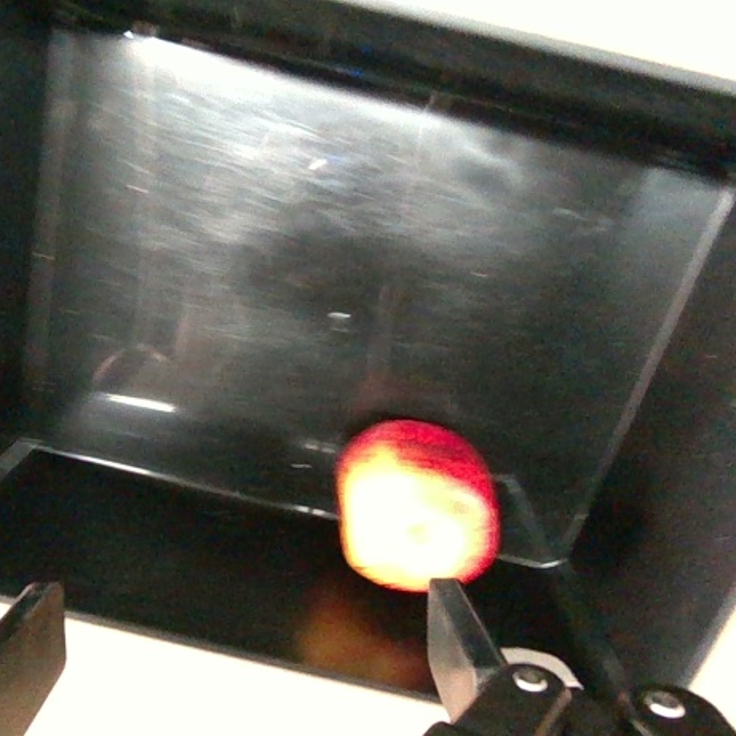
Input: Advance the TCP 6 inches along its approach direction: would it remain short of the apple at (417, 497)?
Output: No
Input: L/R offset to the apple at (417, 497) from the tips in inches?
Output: right by 2.5
